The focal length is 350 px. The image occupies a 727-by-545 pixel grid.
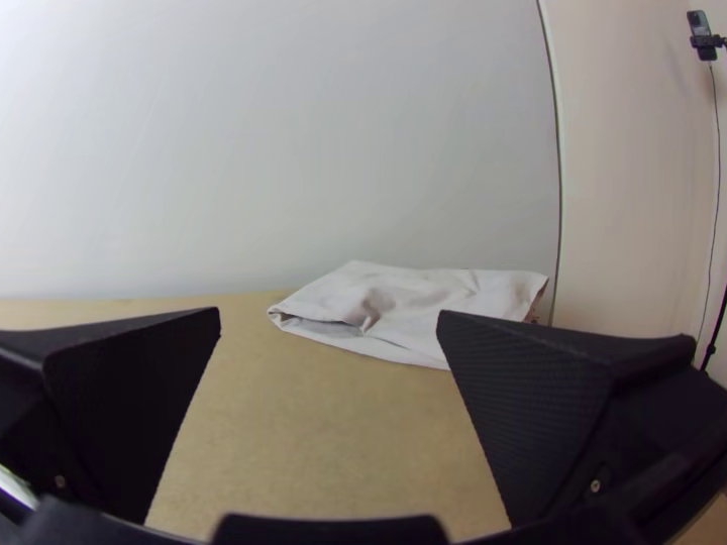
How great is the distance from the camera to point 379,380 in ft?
1.061

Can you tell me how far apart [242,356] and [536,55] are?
2.473ft

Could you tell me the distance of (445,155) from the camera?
58.0 cm

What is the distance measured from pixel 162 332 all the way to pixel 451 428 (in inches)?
9.57

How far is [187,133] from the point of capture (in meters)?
0.494

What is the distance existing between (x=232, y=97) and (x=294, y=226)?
245mm

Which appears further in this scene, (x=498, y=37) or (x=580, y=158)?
(x=580, y=158)

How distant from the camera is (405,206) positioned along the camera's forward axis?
59.5 cm

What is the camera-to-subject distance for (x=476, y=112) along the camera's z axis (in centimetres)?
56.5

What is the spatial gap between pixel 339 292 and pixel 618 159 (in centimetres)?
75.1

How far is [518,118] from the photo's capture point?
58.2 cm

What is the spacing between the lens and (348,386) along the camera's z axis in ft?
1.042

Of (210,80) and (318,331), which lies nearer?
(318,331)

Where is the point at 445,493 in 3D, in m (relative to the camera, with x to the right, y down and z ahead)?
(0.058, 0.148, 0.193)

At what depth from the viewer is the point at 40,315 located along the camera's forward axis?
43.8 cm

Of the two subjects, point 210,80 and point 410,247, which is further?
point 410,247

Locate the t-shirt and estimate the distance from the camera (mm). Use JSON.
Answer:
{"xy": [413, 303], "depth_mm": 416}

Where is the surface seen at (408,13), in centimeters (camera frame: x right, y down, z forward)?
(9.3, -45.3, 48.7)
